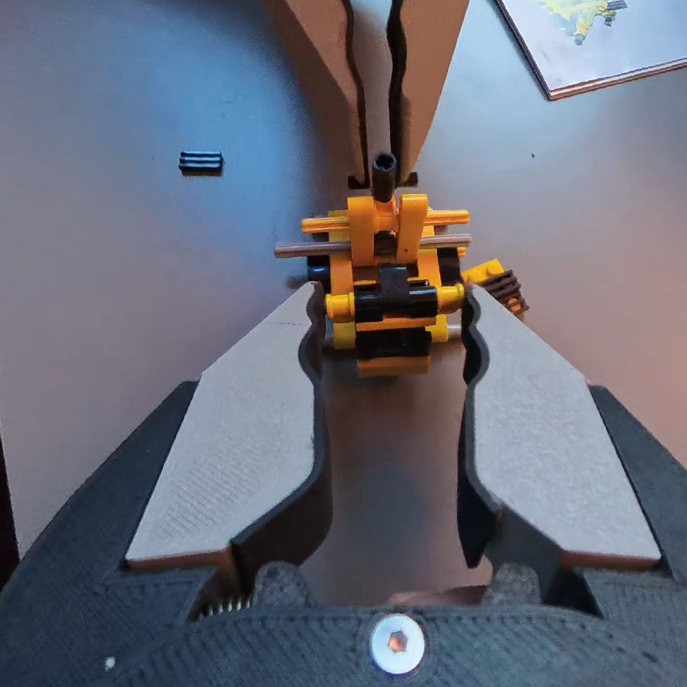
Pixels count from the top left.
Work out how far point (24, 634) is from the camera's viewpoint.
6.0 cm
Please tell me the depth of point (147, 322) as seen from the camera.
17.5 cm
i need the depth for point (515, 188)
18.2 cm
Distance of point (191, 243) from the lens?
18.3 cm
Camera-to-point (288, 268) range?
17.8 cm
Estimate how far from the lens point (172, 158) is.
19.5 cm
What distance is point (285, 109) from the camera at?
20.0 cm
